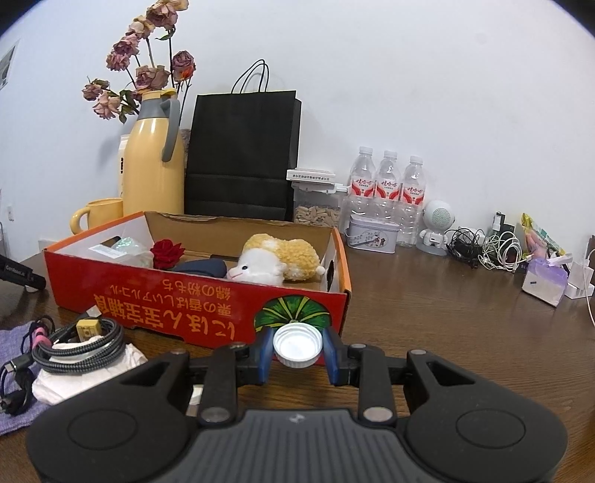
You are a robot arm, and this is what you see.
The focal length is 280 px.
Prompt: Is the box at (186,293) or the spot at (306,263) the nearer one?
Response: The closer one is the box at (186,293).

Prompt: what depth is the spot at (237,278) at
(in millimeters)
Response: It's roughly 292 mm from the lens.

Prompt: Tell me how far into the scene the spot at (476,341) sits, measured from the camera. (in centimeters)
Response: The camera is 26.8 cm from the spot at (476,341).

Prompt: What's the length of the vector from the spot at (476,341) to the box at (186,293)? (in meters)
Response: It comes to 0.310 m.

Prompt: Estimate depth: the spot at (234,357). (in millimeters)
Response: It's about 88 mm away.

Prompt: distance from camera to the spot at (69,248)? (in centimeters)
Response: Approximately 24.9 cm.

